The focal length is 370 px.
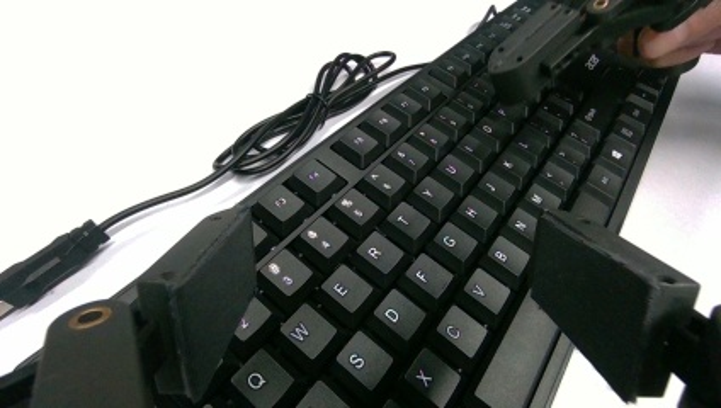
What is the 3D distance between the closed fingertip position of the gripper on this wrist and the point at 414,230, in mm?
32

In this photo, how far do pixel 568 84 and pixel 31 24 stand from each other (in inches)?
13.27

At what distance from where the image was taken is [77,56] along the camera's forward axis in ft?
0.711

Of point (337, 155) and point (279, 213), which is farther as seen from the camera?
point (337, 155)

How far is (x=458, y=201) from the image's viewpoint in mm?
162

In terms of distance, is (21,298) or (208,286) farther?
(21,298)

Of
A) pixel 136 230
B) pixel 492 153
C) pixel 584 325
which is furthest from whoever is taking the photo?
pixel 492 153

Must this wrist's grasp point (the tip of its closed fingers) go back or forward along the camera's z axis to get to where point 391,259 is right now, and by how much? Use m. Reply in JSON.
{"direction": "forward", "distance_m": 0.022}

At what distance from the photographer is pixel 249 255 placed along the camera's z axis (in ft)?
0.318

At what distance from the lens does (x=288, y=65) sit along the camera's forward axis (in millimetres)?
235

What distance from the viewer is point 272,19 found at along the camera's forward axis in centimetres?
26.9

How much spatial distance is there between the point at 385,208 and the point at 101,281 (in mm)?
112

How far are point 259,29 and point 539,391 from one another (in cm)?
26.4

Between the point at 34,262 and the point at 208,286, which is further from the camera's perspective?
the point at 34,262

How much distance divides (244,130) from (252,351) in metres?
0.121

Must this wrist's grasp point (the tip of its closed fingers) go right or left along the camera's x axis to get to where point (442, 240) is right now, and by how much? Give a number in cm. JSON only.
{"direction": "right", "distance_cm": 2.2}

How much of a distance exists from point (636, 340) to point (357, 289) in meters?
0.081

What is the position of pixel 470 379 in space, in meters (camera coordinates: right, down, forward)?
(0.036, 0.057, 0.120)

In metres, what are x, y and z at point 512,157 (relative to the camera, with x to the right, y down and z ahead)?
(0.073, -0.023, 0.177)

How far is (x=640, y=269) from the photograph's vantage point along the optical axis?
6.2 centimetres

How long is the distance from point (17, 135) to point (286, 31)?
0.167 m

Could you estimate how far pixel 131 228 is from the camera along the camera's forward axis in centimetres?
15.3

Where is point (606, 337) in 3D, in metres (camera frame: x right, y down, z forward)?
(0.045, 0.025, 0.068)

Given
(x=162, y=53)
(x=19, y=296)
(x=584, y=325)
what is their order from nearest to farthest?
(x=584, y=325) → (x=19, y=296) → (x=162, y=53)

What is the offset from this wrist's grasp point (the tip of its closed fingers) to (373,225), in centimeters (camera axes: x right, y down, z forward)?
(-0.5, 0.1, 3.3)

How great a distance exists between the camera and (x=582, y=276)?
73 mm

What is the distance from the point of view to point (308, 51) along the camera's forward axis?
0.813ft
